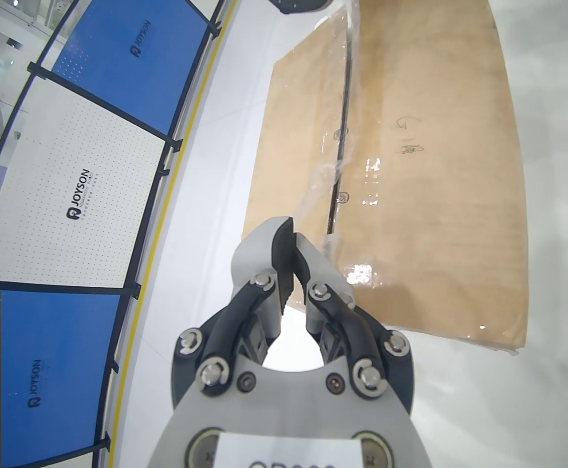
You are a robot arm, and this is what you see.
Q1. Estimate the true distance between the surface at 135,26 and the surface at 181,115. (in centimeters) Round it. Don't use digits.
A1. eighty centimetres

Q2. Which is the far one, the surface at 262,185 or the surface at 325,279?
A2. the surface at 262,185

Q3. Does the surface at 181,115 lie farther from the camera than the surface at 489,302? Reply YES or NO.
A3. YES

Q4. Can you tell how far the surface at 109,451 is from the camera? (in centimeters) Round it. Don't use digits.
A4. one hundred sixty-five centimetres

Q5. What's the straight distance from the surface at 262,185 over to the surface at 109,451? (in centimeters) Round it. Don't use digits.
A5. two hundred ninety-two centimetres

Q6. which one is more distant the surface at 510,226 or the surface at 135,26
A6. the surface at 135,26

